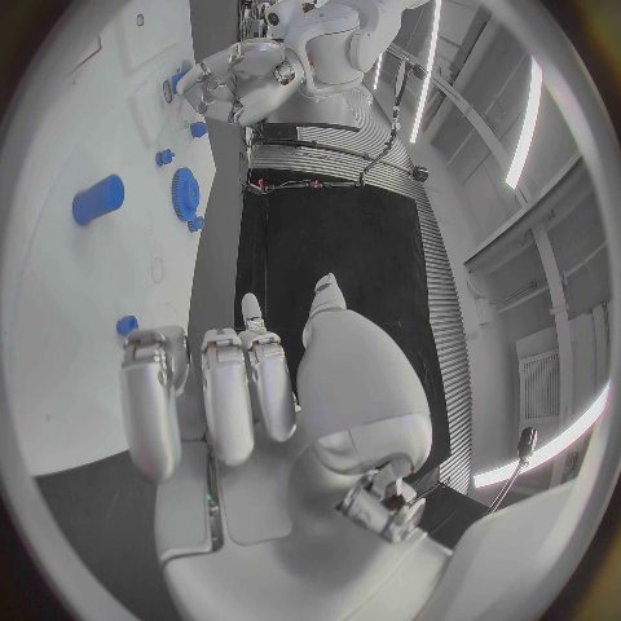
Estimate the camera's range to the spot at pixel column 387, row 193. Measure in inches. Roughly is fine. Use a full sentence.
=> The camera is separated from the spot at pixel column 387, row 193 by 47 in.
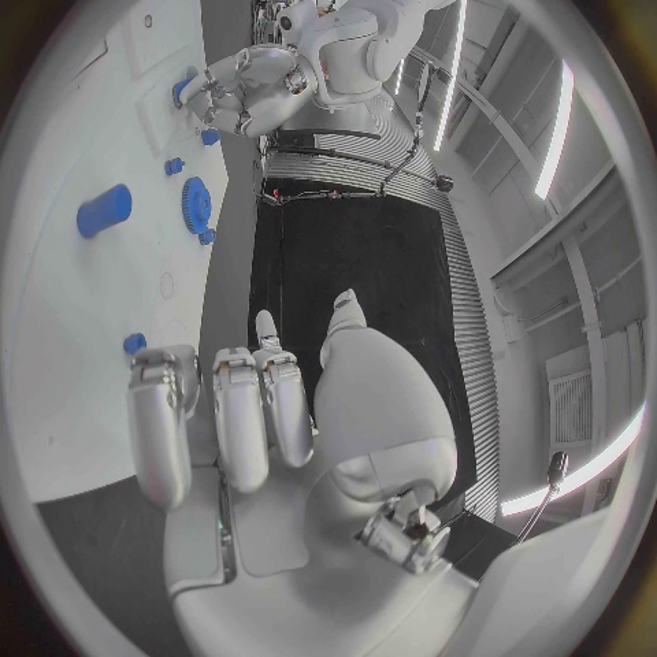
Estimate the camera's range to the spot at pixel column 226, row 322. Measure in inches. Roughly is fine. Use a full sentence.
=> The camera is separated from the spot at pixel column 226, row 322 by 15 in.
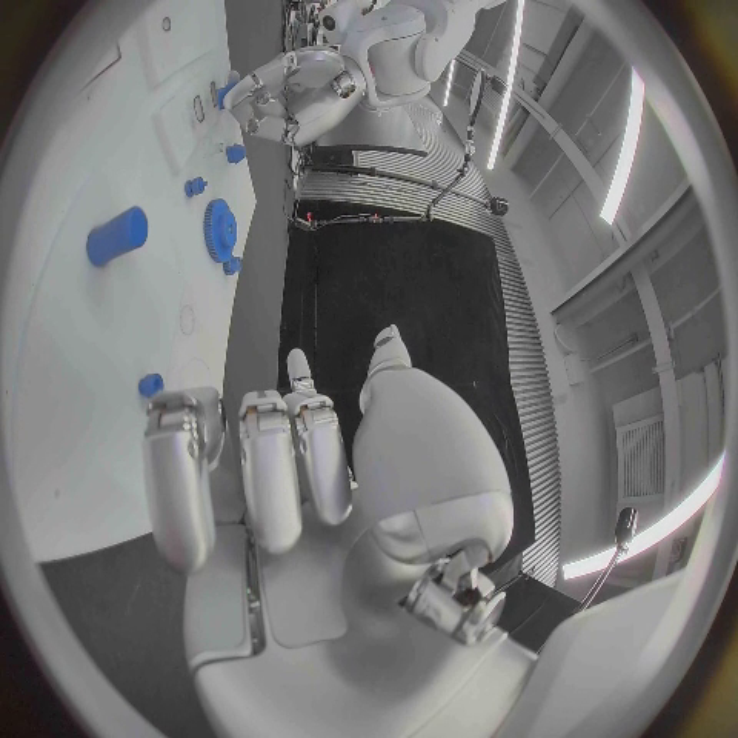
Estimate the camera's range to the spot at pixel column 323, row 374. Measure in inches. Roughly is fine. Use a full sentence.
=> The camera is separated from the spot at pixel column 323, row 374 by 36 in.
